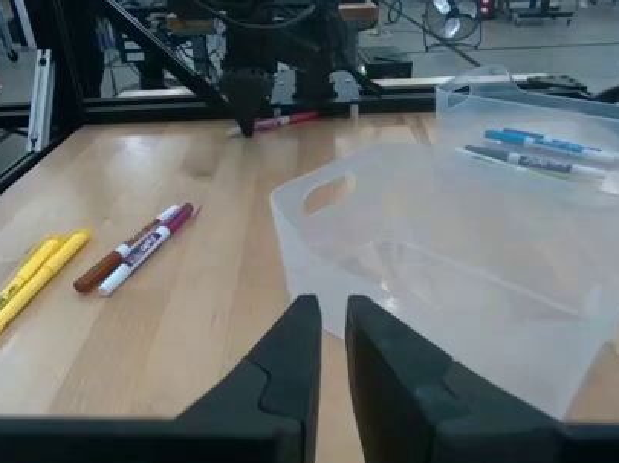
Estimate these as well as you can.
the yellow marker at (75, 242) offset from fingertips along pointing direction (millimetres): 301
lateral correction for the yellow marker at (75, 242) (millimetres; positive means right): -191
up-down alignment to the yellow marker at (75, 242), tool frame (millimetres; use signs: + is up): -89
